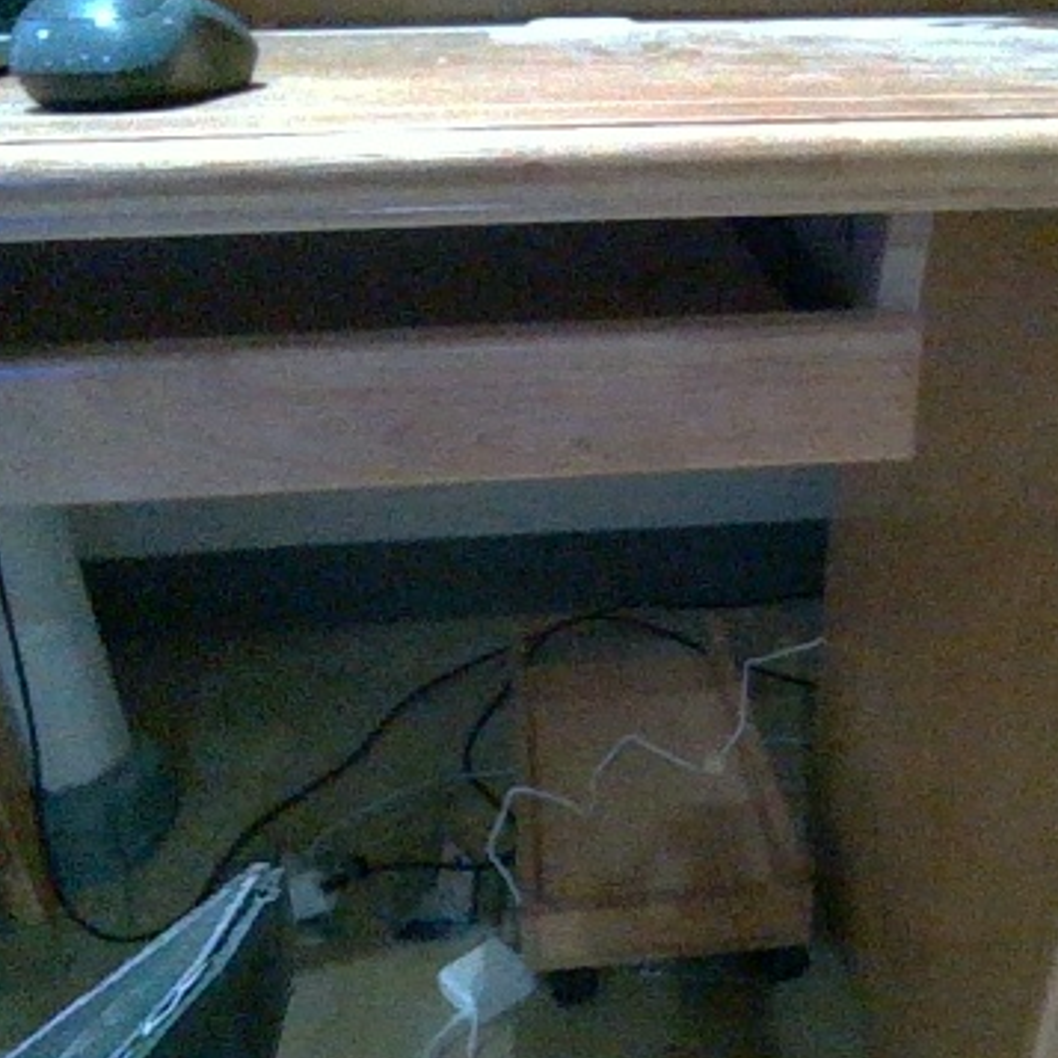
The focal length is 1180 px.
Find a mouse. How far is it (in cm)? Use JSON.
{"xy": [111, 40], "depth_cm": 37.4}
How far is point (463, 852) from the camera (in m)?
1.149
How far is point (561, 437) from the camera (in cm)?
36.3
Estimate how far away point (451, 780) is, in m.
1.244
